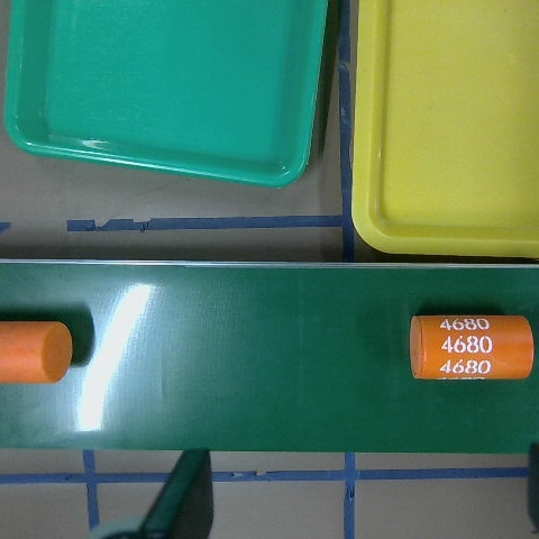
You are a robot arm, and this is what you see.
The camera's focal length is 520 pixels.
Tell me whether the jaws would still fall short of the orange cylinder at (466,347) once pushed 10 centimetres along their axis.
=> Yep.
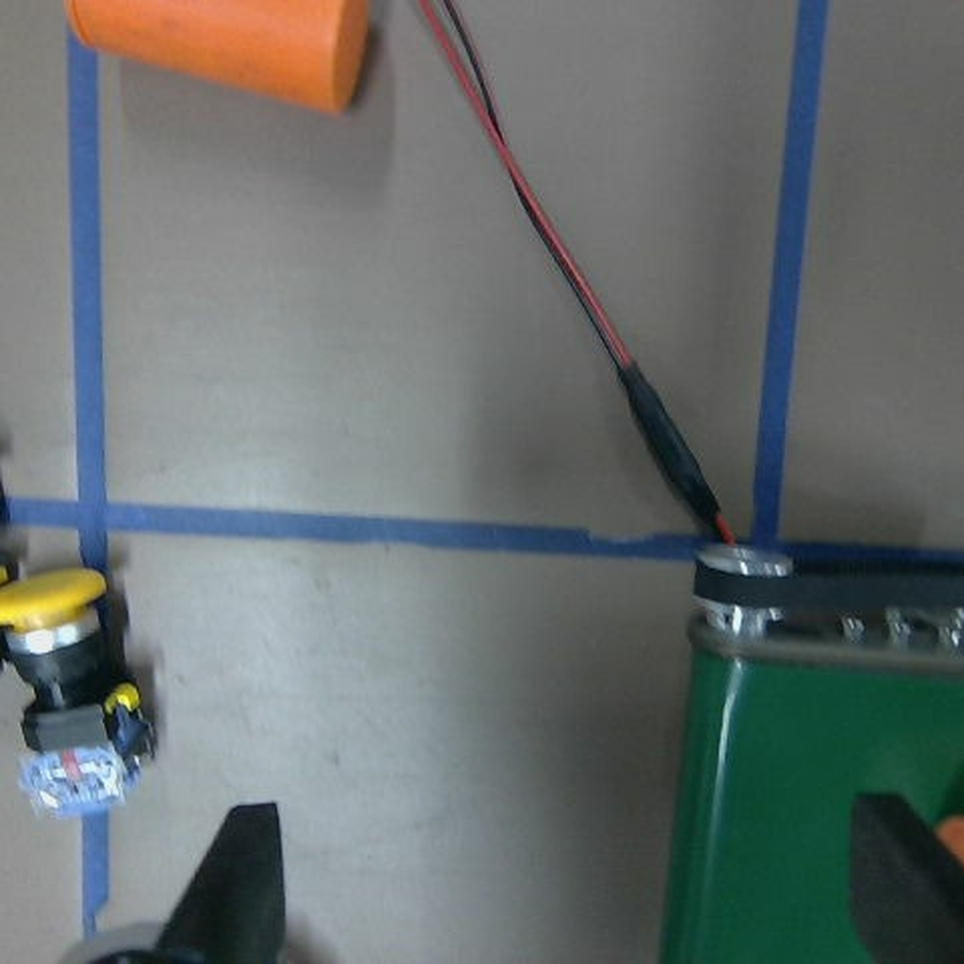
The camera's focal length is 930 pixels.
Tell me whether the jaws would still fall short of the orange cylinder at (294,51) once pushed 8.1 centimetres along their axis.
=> Yep.
